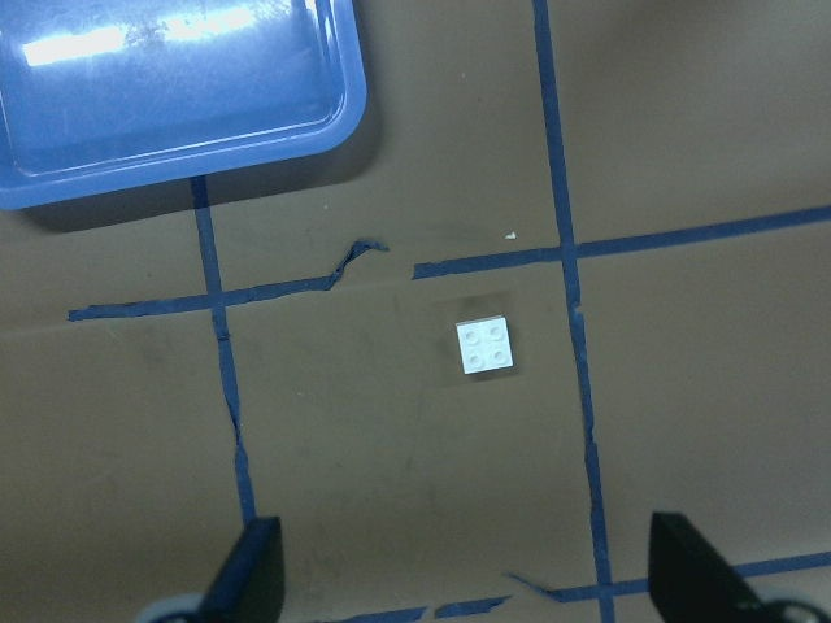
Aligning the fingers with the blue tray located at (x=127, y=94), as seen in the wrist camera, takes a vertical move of 0.180m up.
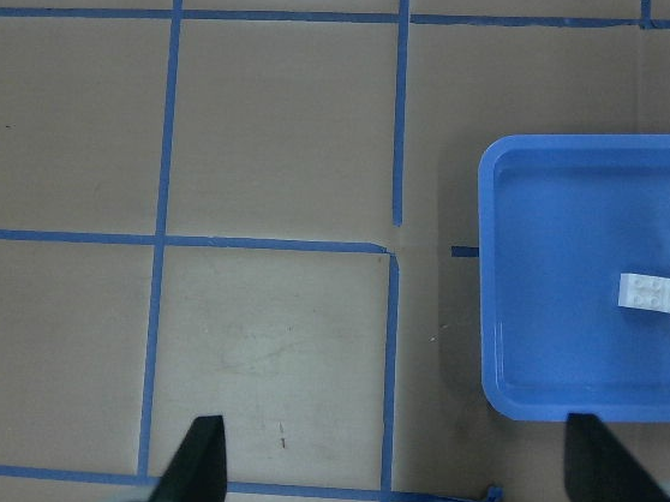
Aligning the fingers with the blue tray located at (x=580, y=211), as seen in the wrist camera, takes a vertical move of 0.025m up.
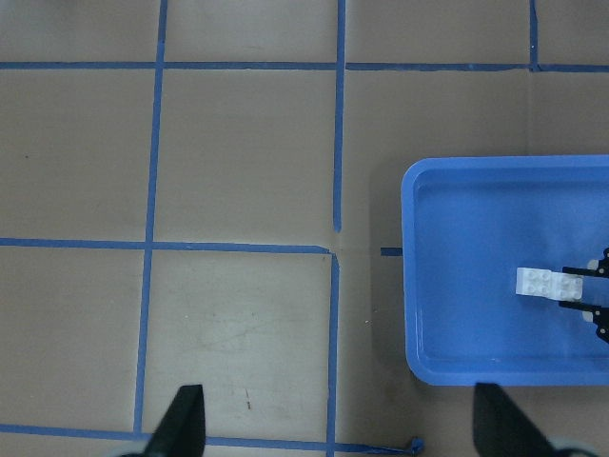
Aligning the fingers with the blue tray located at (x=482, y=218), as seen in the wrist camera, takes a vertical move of 0.031m up.
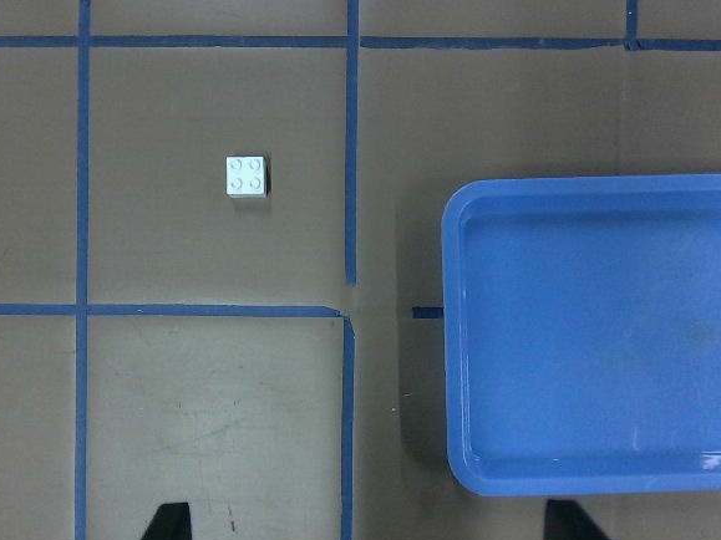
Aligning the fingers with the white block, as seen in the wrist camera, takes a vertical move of 0.134m up.
